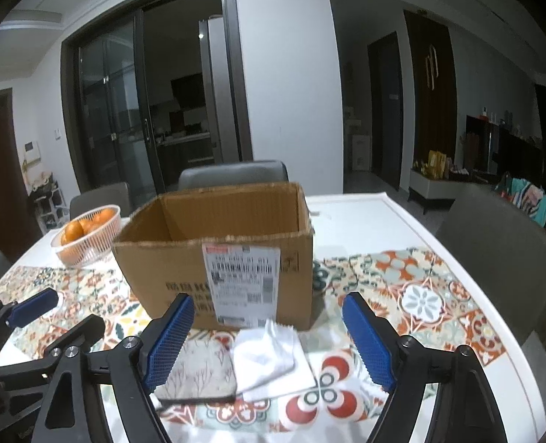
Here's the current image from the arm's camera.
How far off is the patterned runner seen at x=423, y=292 from the open brown box seen at x=221, y=263 (cm)?
31.1 centimetres

Looking at this photo, would you say the open brown box seen at x=221, y=263 is nearer to the camera than the spot at pixel x=327, y=125? True or false?
true

What distance separates the white shipping label seen at x=244, y=280 from the camera (cm)?
22.1 centimetres

How far into the scene is the patterned runner seen at x=423, y=292, counting from the camera (cm)?
29.2 centimetres

So how far away from us is the spot at pixel x=390, y=95 in this picture (cm)?
235.6 centimetres

Verify: the spot at pixel x=427, y=233 has smaller depth from the camera than the spot at pixel x=413, y=261. True or false?
false

Estimate depth: the spot at pixel x=351, y=314. I need it in cm.
10.2 centimetres

